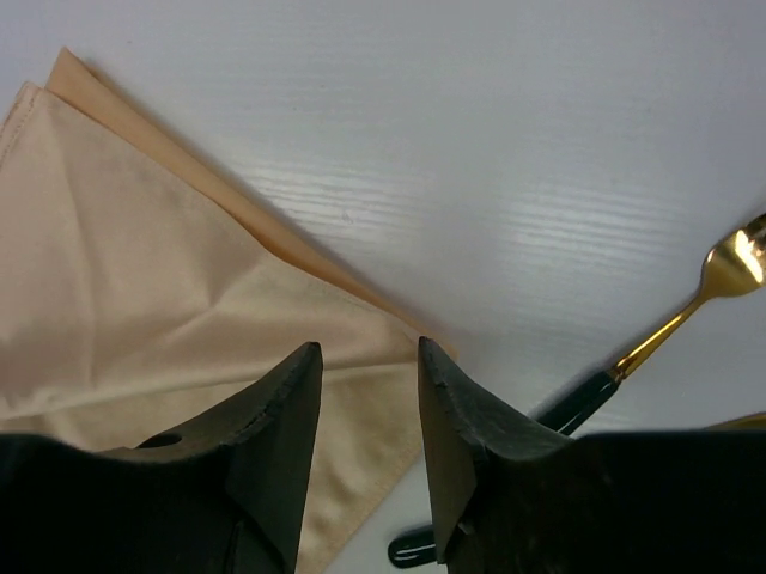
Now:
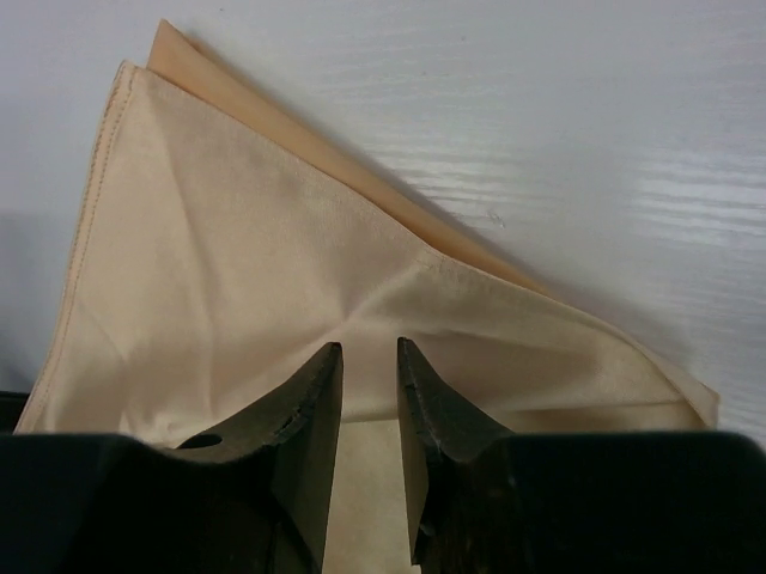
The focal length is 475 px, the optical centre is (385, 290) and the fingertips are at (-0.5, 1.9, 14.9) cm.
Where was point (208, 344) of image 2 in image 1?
[91, 327]
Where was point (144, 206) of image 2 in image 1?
[37, 207]
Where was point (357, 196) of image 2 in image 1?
[223, 212]
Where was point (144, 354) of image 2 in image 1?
[26, 336]
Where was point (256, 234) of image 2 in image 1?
[140, 236]
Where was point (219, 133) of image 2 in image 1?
[113, 151]
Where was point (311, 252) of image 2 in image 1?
[187, 253]
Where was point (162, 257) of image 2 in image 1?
[51, 251]
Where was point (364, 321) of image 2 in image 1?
[225, 308]
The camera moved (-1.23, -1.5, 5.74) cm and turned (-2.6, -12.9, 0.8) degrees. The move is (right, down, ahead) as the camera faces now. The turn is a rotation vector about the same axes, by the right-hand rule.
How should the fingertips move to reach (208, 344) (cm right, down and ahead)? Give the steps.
Same point in image 1: (91, 327)
Lens distortion: small
Corrected for the turn = (91, 327) rotated by (2.6, 12.9, -0.8) degrees = (224, 306)
Parallax in y = 306 - 344 = -38 px
Pixels from centre = 306 - 290 = 16 px
Depth = (focal length · move down - pixels from centre · move ahead) / parallax = (475 · (-1.5) - 16 · 5.74) / (-38) = (-712.5 - 91.84) / (-38) = -804.34 / (-38) = 21.2 cm
Right of the camera = (x - centre x) · depth / focal length = (208 - 385) · 21.2 / 475 = -7.9 cm
Down from the camera = (y - centre y) · depth / focal length = (344 - 290) · 21.2 / 475 = 2.4 cm
From the fingertips = (right, down, depth) - fingertips = (-7.9, 2.4, 21.2) - (-0.5, 1.9, 14.9) = (-7.4, 0.5, 6.3) cm
Would the fingertips close on that exact spot? no
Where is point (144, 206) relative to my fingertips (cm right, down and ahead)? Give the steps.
Same point in image 1: (37, 207)
Lens distortion: small, but the point shifts too little to triangulate reliably
Depth ≈ 21.1 cm
Right of the camera = (x - centre x) · depth / focal length = (144 - 385) · 21.1 / 475 = -10.7 cm
Down from the camera = (y - centre y) · depth / focal length = (206 - 290) · 21.1 / 475 = -3.7 cm
From the fingertips = (right, down, depth) - fingertips = (-10.7, -3.7, 21.1) - (-0.5, 1.9, 14.9) = (-10.2, -5.6, 6.2) cm
Would the fingertips close on that exact spot? no
